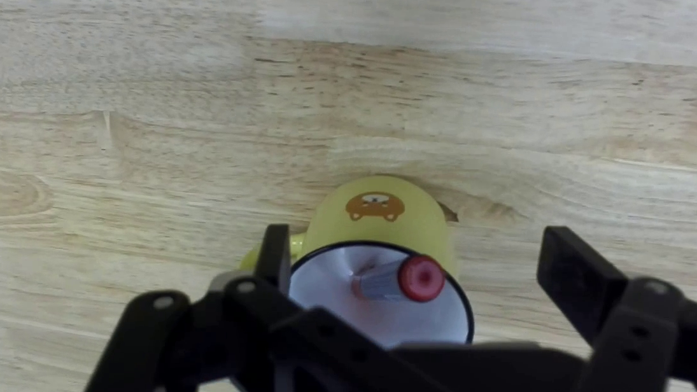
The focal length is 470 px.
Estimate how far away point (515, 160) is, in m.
0.27
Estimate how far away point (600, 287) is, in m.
0.13
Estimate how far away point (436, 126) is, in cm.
26.9
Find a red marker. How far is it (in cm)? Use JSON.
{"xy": [400, 280], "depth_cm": 18.6}
